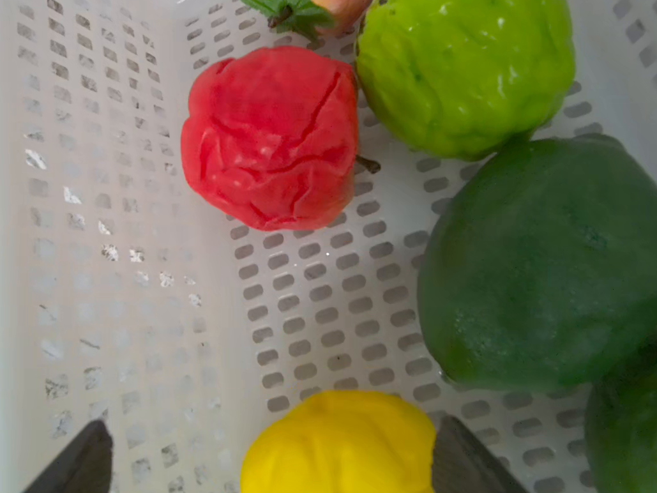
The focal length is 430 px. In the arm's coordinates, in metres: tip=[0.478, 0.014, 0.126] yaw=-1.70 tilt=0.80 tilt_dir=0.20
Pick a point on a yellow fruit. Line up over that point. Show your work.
Yellow fruit: at (335, 480)
Where the gripper would land: (318, 403)
Offset right in the picture: about 0.007 m
Offset up in the picture: about -0.017 m
Picture right, in the arm's axes = (cos(yaw), sin(yaw)) = (cos(-1.70), sin(-1.70)) = (-0.129, -0.992)
Picture up, in the arm's axes = (-sin(yaw), cos(yaw)) = (0.992, -0.129)
Move = offset right * picture right + offset up * picture up = 0.007 * (-0.129, -0.992) + (-0.017) * (0.992, -0.129) = (-0.018, -0.005) m
Goal = tip + move = (0.478, 0.014) + (-0.018, -0.005) = (0.460, 0.009) m
Length of the move = sqrt((-0.018)^2 + (-0.005)^2) = 0.019 m
Lined up already (within 0.02 m)? 0.019 < 0.02, so yes
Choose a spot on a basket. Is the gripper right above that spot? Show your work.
Basket: at (152, 318)
Where the gripper would land: (318, 403)
Offset right in the picture: about -0.066 m
Offset up in the picture: about 0.026 m
Picture right, in the arm's axes = (cos(yaw), sin(yaw)) = (cos(-1.70), sin(-1.70)) = (-0.129, -0.992)
Picture up, in the arm's axes = (-sin(yaw), cos(yaw)) = (0.992, -0.129)
Move = offset right * picture right + offset up * picture up = -0.066 * (-0.129, -0.992) + 0.026 * (0.992, -0.129) = (0.034, 0.062) m
Goal = tip + move = (0.478, 0.014) + (0.034, 0.062) = (0.512, 0.076) m
Length of the move = sqrt(0.034^2 + 0.062^2) = 0.071 m
Lined up (within 0.02 m)? 0.071 >= 0.02, so no
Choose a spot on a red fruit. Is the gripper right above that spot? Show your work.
Red fruit: at (271, 126)
Where the gripper would land: (318, 403)
Offset right in the picture: about -0.004 m
Offset up in the picture: about 0.078 m
Picture right, in the arm's axes = (cos(yaw), sin(yaw)) = (cos(-1.70), sin(-1.70)) = (-0.129, -0.992)
Picture up, in the arm's axes = (-sin(yaw), cos(yaw)) = (0.992, -0.129)
Move = offset right * picture right + offset up * picture up = -0.004 * (-0.129, -0.992) + 0.078 * (0.992, -0.129) = (0.078, -0.006) m
Goal = tip + move = (0.478, 0.014) + (0.078, -0.006) = (0.556, 0.008) m
Length of the move = sqrt(0.078^2 + (-0.006)^2) = 0.078 m
Lined up (within 0.02 m)? 0.078 >= 0.02, so no
